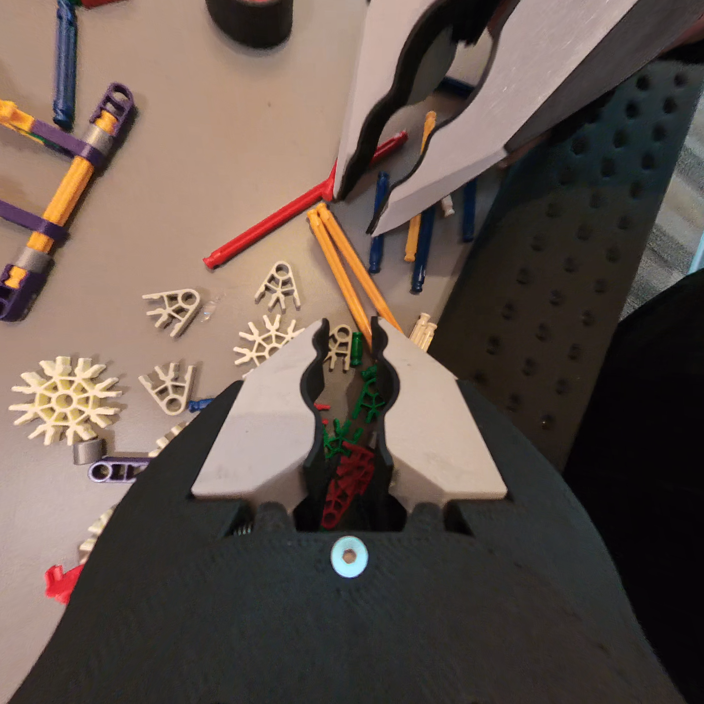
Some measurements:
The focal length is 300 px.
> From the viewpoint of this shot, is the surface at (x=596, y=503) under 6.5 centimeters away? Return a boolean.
false
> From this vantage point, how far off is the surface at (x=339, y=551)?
5.1 centimeters
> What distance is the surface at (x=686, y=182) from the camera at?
156.7 centimeters
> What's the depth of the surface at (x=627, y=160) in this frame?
17.8 centimeters
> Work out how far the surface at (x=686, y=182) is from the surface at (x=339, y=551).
251.6 centimeters
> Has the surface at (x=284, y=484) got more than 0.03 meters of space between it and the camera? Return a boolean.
true
